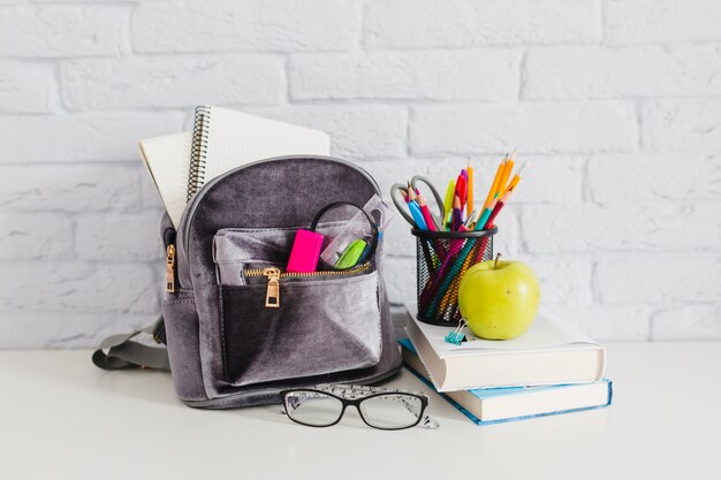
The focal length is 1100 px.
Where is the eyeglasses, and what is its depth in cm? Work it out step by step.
Pixel: (363, 401)
Edge pixels: (283, 402), (437, 421)
Span in pixels = √((437 − 283)² + (421 − 402)²) = 155 px
True span ≈ 14.9 cm
Distance = focal length × true span ÷ span in pixels = 1100 × 14.9 ÷ 155 = 105.7 cm
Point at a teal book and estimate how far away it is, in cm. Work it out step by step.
Pixel: (516, 396)
Edge pixels: (408, 368), (606, 405)
Span in pixels = √((606 − 408)² + (405 − 368)²) = 201 px
True span ≈ 19.2 cm
Distance = focal length × true span ÷ span in pixels = 1100 × 19.2 ÷ 201 = 105.1 cm
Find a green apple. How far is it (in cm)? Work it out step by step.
Pixel: (499, 298)
Edge pixels: (468, 321), (533, 273)
Span in pixels = √((533 − 468)² + (321 − 273)²) = 81 px
True span ≈ 8.0 cm
Distance = focal length × true span ÷ span in pixels = 1100 × 8.0 ÷ 81 = 108.6 cm
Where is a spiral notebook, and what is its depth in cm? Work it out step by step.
Pixel: (221, 150)
Edge pixels: (150, 170), (323, 131)
Span in pixels = √((323 − 150)² + (170 − 131)²) = 177 px
True span ≈ 18.4 cm
Distance = focal length × true span ÷ span in pixels = 1100 × 18.4 ÷ 177 = 114.4 cm
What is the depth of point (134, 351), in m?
1.184
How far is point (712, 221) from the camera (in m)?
1.288
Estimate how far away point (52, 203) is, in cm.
126.9
